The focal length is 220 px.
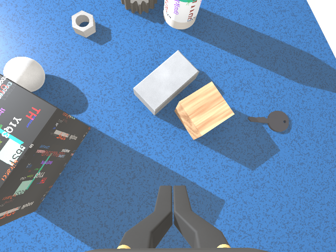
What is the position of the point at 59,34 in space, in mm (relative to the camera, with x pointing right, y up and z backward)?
(-141, 119, -281)

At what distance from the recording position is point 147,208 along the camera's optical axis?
10.07 inches

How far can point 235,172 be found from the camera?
0.272 metres

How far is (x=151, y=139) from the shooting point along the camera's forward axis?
0.884ft

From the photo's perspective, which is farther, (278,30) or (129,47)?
(278,30)

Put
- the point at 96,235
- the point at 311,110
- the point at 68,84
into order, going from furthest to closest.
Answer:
the point at 311,110 > the point at 68,84 > the point at 96,235

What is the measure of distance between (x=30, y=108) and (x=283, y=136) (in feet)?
0.935

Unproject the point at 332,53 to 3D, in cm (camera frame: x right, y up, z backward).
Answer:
(23.6, 10.4, -31.3)

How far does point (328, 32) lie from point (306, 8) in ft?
1.146

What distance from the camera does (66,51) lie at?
0.278 m

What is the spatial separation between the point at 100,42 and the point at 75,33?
0.110 feet

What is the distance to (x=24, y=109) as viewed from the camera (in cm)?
16.6

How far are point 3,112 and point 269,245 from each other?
0.307 metres

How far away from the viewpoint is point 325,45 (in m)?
0.314

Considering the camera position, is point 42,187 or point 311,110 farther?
point 311,110

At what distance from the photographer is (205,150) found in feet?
0.896

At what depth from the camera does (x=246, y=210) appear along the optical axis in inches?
10.46

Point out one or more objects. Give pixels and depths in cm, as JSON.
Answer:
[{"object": "nut", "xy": [82, 19], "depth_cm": 28.1}, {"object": "ball", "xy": [25, 73], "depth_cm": 23.2}, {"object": "cube", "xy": [203, 110], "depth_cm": 23.5}, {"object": "box", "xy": [31, 148], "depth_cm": 16.4}, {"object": "key", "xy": [273, 121], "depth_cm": 28.4}, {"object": "block", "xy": [166, 82], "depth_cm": 25.7}]
